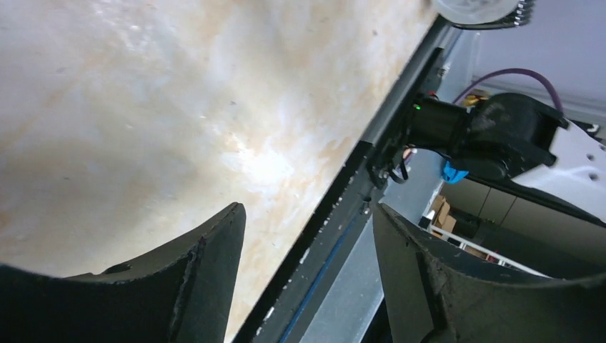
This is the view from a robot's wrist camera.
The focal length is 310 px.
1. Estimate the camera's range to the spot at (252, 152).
Roughly 194 millimeters.
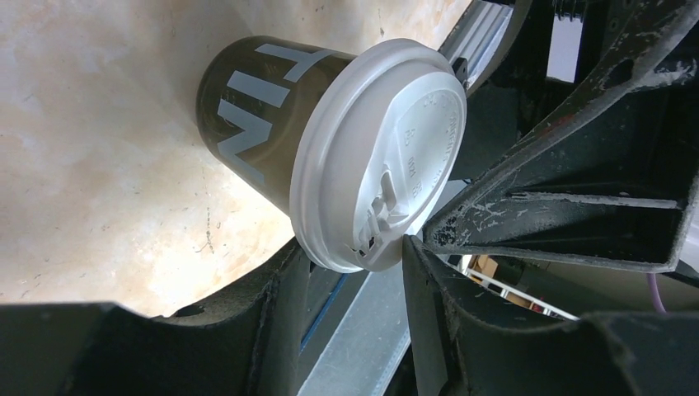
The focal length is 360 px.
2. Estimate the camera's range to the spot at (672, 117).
Roughly 108 millimeters.
